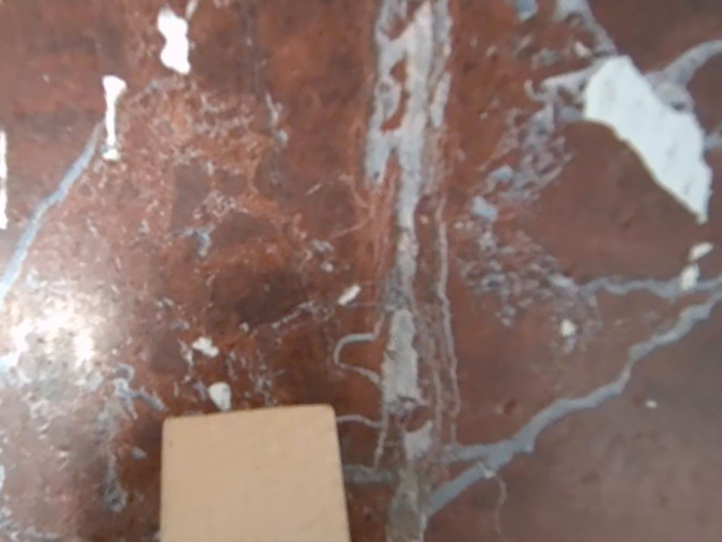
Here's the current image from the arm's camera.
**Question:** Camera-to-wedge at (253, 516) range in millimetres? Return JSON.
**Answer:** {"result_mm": 91}

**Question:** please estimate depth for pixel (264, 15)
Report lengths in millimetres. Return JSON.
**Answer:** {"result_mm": 88}

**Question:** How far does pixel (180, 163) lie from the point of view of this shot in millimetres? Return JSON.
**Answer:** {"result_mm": 91}

